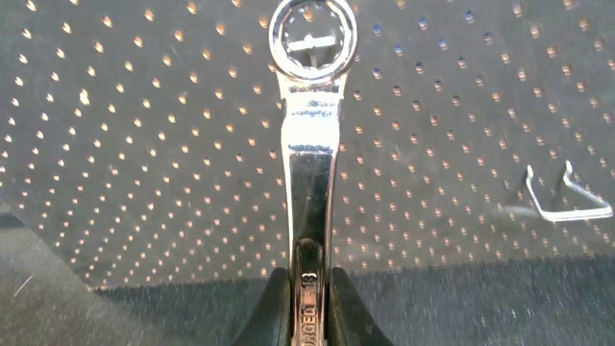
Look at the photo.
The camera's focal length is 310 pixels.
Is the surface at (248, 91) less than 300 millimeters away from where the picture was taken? yes
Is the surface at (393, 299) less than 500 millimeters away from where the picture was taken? yes
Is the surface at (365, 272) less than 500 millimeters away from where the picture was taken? yes
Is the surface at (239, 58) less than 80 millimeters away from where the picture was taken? no
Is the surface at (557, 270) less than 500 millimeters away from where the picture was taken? yes
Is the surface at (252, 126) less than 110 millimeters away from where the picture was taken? no
